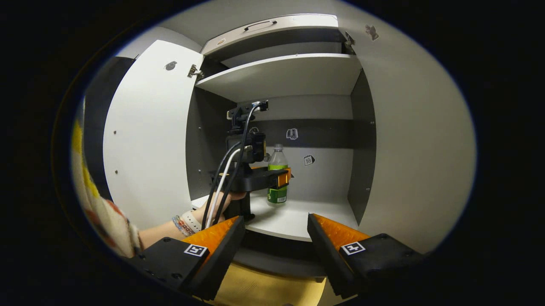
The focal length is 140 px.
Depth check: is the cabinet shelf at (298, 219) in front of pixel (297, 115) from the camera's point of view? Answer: Yes
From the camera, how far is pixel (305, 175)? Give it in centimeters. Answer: 46.7 cm
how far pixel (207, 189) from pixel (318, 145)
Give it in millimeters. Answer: 427 mm
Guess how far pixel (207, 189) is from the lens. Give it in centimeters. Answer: 43.2 cm
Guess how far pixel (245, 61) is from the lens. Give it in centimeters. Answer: 42.3 cm
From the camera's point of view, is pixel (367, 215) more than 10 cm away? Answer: Yes
